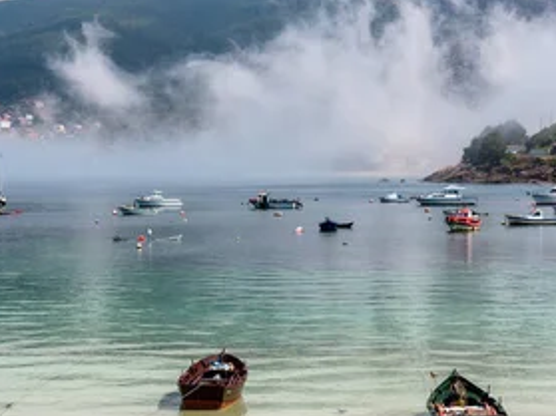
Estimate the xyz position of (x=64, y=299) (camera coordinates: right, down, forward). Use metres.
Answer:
(-13.22, 5.70, 64.34)

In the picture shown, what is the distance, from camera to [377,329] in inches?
2034

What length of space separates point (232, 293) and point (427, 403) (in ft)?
111

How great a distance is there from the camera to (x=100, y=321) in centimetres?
5481

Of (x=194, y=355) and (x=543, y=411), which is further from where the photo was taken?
(x=194, y=355)

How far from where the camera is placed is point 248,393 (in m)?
37.0

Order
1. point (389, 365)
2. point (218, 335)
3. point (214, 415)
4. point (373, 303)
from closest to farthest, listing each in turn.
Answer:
point (214, 415) < point (389, 365) < point (218, 335) < point (373, 303)

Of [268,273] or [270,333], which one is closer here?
[270,333]

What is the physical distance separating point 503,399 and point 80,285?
41.5 meters

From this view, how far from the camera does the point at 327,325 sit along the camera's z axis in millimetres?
52981

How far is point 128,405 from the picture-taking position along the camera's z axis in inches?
1390

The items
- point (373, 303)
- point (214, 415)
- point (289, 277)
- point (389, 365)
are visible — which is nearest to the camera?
point (214, 415)

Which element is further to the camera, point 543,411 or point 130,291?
point 130,291

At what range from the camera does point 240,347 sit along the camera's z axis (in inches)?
1827

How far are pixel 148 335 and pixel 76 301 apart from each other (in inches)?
578

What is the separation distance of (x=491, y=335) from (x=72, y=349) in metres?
19.9

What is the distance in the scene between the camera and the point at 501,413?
30022mm

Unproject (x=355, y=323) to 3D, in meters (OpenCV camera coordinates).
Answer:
(3.97, 5.94, 53.69)

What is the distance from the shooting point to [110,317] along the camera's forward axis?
5626 centimetres

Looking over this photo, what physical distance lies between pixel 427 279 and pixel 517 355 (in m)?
30.3

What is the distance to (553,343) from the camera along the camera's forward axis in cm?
4805

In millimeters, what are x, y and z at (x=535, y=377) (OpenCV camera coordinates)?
(9783, 6469, 40124)

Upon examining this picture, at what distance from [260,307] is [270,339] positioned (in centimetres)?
1130
